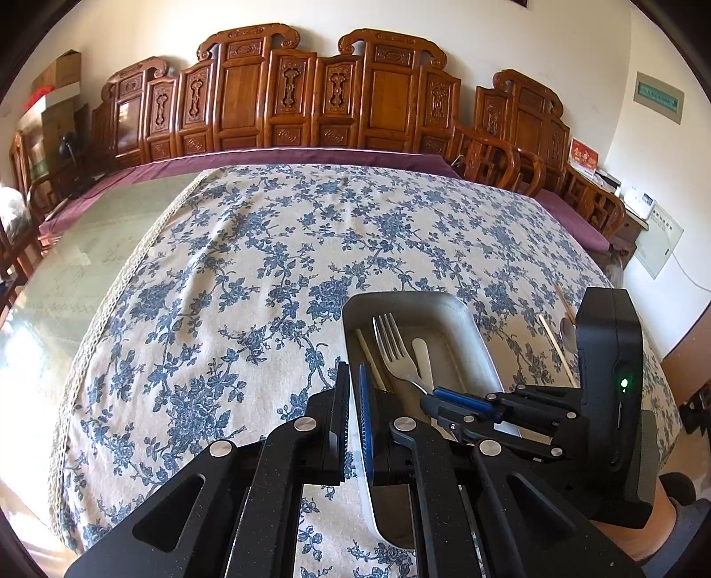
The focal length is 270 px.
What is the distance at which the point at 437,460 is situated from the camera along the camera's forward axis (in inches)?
2.48

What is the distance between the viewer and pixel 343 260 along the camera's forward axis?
1.190 ft

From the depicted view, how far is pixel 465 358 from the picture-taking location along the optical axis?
249mm

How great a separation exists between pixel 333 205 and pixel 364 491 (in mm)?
437

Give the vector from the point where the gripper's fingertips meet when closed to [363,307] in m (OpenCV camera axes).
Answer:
(0.008, -0.030, 0.126)

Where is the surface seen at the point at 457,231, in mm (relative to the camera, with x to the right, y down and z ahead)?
(186, -128, 459)

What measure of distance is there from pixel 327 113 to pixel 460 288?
113.0 centimetres

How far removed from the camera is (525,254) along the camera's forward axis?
0.447 meters

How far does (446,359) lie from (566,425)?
6.20 inches

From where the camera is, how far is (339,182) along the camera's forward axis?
21.46 inches

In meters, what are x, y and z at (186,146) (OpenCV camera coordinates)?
(-0.853, -0.788, 1.024)

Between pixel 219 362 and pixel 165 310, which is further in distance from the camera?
pixel 165 310

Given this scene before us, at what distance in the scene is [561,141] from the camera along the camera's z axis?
108.7 centimetres

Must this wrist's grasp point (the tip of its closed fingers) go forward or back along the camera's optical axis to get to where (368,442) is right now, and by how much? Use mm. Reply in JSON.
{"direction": "back", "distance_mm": 55}

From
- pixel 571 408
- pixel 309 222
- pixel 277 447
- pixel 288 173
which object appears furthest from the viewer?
pixel 288 173

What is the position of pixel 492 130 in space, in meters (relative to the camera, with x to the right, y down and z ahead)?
(0.724, -0.912, 1.101)

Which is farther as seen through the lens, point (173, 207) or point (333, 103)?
point (333, 103)

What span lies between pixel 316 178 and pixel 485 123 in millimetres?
1153

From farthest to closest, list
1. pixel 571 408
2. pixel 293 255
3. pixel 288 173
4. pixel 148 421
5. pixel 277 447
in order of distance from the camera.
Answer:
pixel 288 173 → pixel 293 255 → pixel 148 421 → pixel 571 408 → pixel 277 447

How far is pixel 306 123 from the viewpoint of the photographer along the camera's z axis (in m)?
1.059

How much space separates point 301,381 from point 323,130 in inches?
47.98

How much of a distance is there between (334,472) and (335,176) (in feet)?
1.994

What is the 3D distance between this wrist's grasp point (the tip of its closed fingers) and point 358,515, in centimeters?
12.9

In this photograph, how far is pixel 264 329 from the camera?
27.2 cm

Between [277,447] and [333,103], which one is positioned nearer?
[277,447]

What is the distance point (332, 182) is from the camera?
1.788 feet

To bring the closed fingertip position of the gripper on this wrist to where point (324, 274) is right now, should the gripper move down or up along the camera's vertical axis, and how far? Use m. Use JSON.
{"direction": "up", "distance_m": 0.069}
